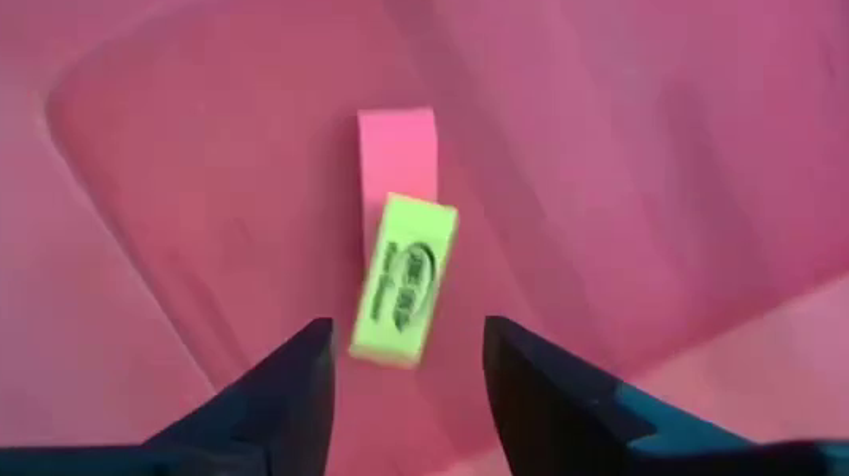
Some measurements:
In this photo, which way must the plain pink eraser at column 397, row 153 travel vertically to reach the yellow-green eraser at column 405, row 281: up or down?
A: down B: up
A
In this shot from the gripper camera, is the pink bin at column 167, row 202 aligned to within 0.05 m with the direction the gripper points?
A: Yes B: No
B
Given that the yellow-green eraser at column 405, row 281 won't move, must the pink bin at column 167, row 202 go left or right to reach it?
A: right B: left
A
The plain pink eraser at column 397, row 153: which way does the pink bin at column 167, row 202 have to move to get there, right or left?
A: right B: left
A
